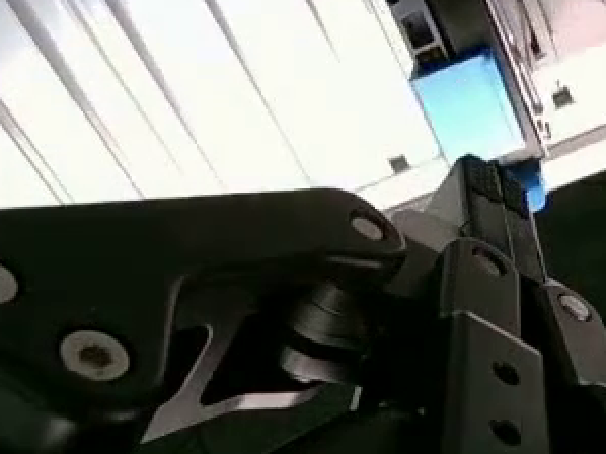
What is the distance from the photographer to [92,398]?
72 millimetres

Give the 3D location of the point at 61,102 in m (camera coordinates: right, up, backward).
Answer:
(-0.109, 0.057, -0.390)

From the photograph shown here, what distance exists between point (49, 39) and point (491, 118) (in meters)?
0.25

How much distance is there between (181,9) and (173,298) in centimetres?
29.2

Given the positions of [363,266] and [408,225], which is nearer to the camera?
[363,266]

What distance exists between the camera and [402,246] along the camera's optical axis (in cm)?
11.5

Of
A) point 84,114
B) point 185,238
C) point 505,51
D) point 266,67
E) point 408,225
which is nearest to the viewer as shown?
point 185,238

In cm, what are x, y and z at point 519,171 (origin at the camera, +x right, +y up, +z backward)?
(5.4, 1.4, -19.6)

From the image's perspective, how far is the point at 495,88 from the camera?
188 mm

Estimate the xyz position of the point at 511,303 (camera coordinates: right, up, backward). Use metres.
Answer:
(0.030, -0.011, -0.114)

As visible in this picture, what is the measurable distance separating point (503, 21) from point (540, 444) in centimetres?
13.4

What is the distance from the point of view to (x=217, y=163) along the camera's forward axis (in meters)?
0.39

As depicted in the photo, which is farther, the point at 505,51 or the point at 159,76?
the point at 159,76

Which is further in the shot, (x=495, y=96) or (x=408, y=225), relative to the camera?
(x=495, y=96)

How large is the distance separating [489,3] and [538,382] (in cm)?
11.5

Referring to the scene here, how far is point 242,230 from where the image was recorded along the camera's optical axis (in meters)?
0.10

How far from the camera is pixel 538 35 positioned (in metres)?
0.29

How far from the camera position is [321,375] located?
0.11 meters

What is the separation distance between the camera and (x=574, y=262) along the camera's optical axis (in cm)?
129.1

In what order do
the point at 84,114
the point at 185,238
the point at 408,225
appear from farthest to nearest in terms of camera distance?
the point at 84,114 → the point at 408,225 → the point at 185,238

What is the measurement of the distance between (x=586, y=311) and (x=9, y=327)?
8.9cm

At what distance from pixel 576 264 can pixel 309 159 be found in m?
1.02

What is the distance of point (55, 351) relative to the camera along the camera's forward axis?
0.244ft
